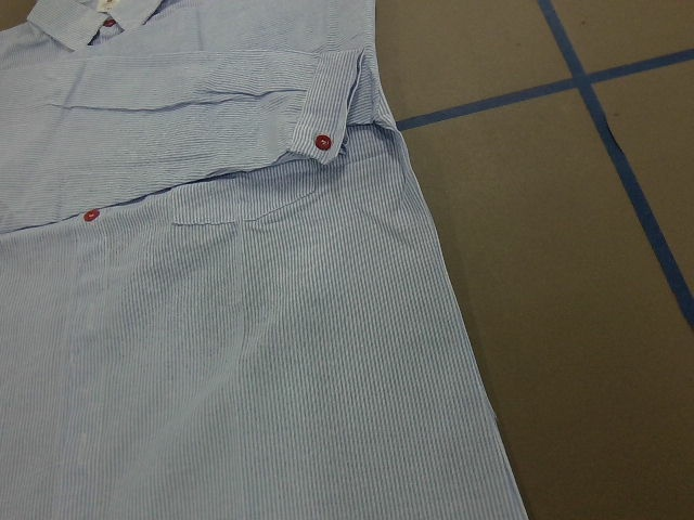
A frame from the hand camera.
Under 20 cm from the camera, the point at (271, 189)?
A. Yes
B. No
B. No
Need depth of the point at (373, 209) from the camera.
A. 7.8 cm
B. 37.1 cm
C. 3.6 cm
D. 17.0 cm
B. 37.1 cm
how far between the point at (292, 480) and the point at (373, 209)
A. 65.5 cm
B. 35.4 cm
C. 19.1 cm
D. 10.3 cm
C. 19.1 cm
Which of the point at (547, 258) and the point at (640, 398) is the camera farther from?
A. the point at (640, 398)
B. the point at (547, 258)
B. the point at (547, 258)
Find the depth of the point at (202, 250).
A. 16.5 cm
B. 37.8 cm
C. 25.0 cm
B. 37.8 cm
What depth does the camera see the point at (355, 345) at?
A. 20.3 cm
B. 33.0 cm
B. 33.0 cm
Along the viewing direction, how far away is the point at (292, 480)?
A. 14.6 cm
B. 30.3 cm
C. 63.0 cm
B. 30.3 cm
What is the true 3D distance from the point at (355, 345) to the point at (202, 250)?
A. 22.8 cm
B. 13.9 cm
B. 13.9 cm
